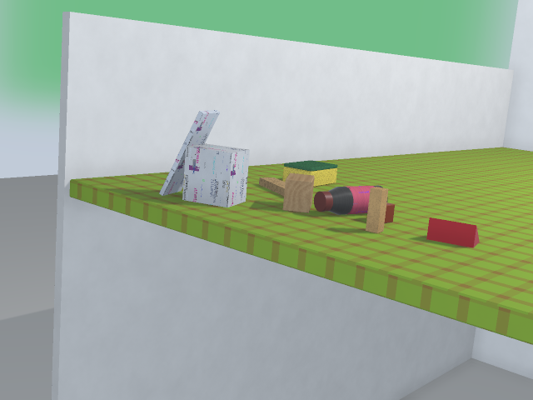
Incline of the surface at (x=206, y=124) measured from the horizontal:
66°
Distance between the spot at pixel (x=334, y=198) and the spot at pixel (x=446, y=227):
0.18m
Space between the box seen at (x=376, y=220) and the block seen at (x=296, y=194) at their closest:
0.11m
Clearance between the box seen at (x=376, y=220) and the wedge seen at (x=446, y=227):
0.06m
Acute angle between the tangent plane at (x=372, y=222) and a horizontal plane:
90°
